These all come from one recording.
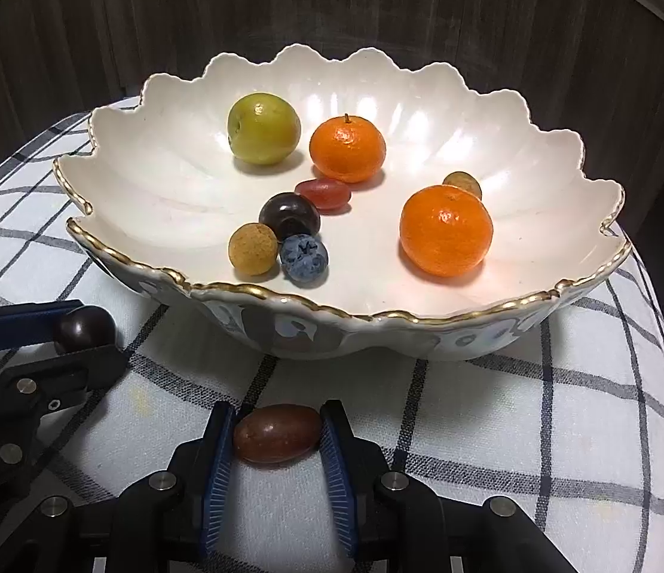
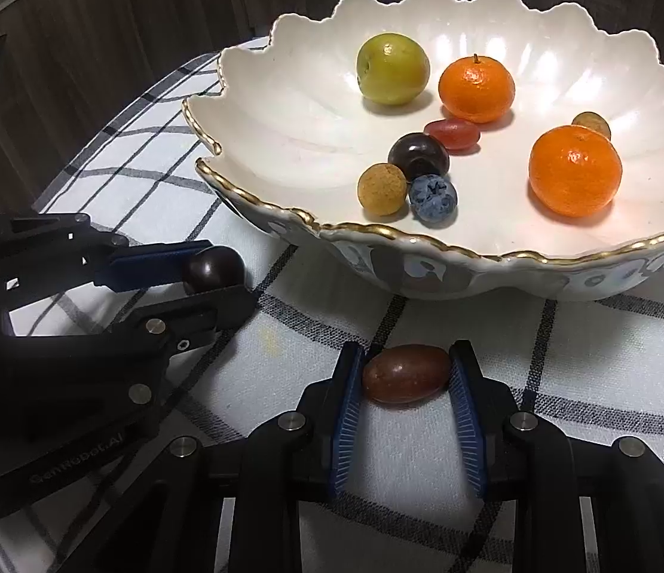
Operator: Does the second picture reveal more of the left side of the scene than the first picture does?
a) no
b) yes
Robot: b) yes
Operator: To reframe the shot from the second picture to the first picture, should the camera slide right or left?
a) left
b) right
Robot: b) right
